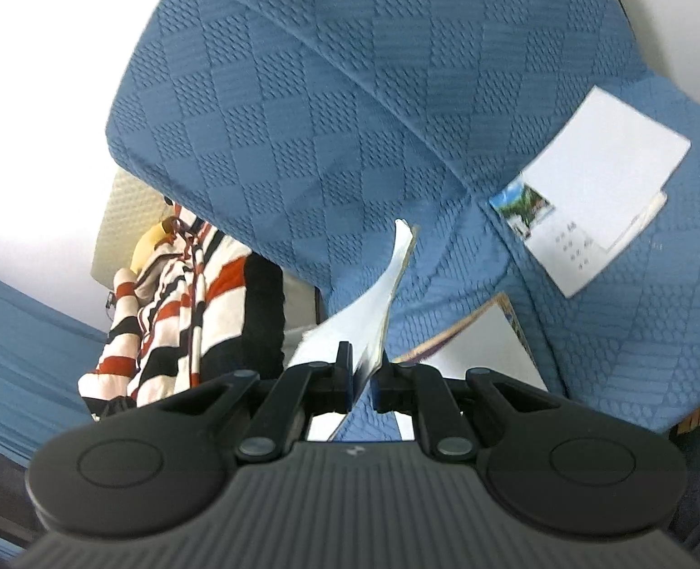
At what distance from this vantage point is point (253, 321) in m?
0.595

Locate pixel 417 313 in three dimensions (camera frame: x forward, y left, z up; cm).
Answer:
(48.1, -9.7, -4.1)

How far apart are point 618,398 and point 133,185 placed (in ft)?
6.392

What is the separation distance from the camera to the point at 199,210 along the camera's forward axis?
0.530 meters

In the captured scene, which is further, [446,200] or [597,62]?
[446,200]

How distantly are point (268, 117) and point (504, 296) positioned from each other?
38.0 centimetres

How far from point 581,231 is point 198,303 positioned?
0.771 metres

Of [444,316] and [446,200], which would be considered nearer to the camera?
[444,316]

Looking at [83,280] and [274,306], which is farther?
[83,280]

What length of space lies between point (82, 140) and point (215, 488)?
2062mm

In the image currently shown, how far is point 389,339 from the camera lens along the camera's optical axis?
20.14 inches

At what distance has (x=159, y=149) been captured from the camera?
17.56 inches

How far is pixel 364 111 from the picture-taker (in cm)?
39.6

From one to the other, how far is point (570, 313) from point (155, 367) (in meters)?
0.860

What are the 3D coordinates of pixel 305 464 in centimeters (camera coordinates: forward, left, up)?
(5.3, 0.8, -3.2)

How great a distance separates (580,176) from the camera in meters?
0.337

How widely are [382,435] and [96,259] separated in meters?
2.306

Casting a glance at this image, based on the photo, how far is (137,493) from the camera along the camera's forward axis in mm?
39

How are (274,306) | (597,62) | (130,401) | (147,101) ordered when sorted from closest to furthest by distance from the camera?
(597,62)
(147,101)
(274,306)
(130,401)

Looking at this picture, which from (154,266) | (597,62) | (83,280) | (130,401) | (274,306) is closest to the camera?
(597,62)

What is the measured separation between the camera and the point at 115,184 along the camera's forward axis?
56.68 inches

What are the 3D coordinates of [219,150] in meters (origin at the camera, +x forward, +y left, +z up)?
(0.453, 0.196, 0.199)

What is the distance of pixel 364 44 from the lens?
0.984 ft
